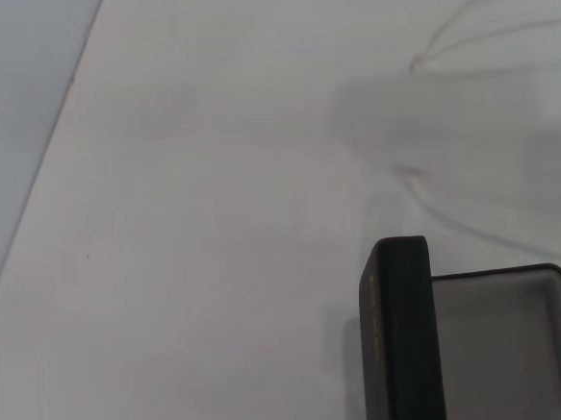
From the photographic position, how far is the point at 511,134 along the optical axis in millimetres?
303

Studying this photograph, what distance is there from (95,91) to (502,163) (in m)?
0.286

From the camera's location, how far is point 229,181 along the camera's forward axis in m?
0.357

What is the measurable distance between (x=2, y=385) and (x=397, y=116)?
0.290 metres

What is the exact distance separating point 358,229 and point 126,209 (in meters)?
0.156

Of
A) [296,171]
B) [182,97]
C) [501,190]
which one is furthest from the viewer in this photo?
[182,97]

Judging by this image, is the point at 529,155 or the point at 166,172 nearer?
the point at 529,155

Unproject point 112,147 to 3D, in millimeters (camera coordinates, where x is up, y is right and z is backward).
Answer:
(43, -116, -403)

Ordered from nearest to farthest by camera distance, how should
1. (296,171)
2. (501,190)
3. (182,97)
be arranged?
(501,190) < (296,171) < (182,97)

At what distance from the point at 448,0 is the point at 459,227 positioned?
14.1cm

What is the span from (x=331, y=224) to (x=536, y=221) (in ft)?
0.331

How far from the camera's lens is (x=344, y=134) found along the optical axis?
340 millimetres

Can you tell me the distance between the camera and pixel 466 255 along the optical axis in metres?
0.289

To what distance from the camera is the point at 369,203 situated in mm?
318

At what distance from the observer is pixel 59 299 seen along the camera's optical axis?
0.372m

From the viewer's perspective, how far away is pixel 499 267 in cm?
28.1

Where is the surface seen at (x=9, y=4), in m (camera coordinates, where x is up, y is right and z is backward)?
(0.129, -0.169, -0.366)

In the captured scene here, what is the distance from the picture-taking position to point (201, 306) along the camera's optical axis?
1.091 feet

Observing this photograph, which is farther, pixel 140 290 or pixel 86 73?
pixel 86 73

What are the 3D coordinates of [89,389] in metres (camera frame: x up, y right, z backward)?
(-0.104, -0.110, -0.340)

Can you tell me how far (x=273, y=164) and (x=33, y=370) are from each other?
0.194 m

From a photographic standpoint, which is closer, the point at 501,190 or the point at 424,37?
the point at 501,190

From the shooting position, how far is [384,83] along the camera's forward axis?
0.343 m
